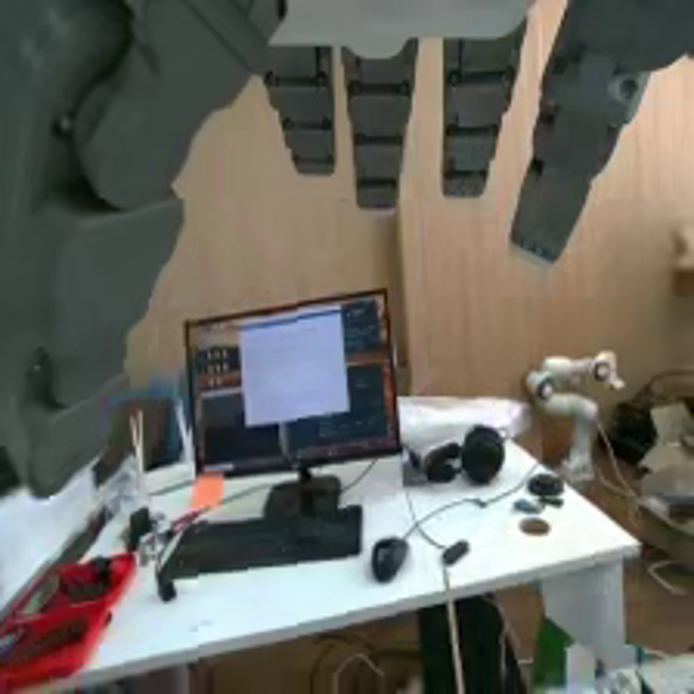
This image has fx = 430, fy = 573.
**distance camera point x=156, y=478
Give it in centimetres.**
141.5

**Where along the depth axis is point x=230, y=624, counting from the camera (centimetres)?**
75.7

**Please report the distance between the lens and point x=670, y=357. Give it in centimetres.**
292.3

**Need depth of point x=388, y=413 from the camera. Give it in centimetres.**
108.0

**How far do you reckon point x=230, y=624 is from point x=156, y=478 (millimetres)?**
791

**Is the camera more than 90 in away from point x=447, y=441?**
nope

